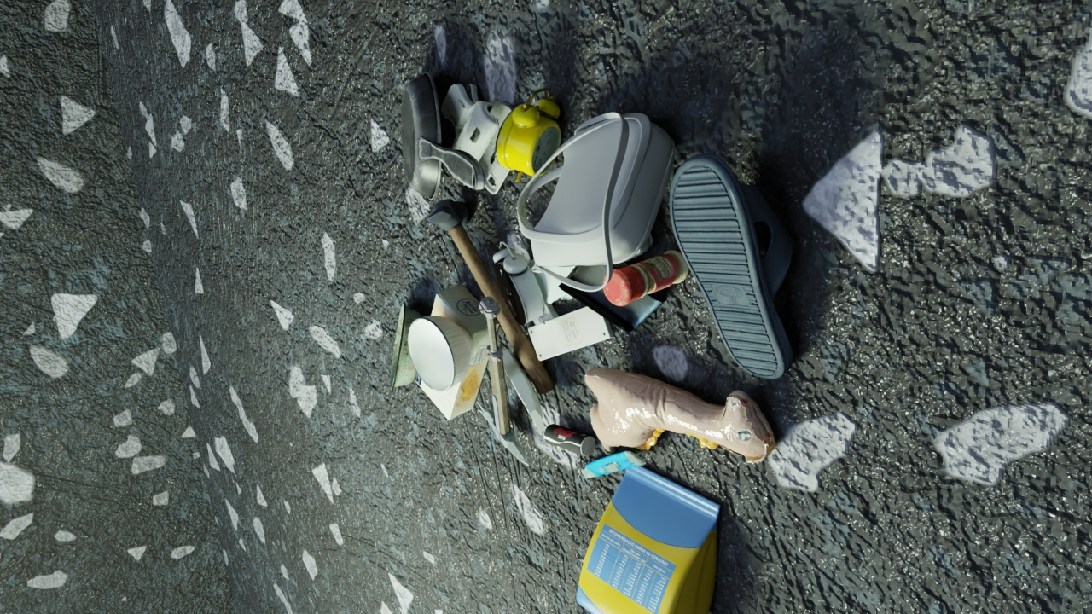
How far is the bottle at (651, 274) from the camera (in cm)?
89.7
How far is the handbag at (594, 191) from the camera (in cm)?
91.4
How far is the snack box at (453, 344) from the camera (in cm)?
129.5
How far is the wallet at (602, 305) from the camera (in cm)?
96.8
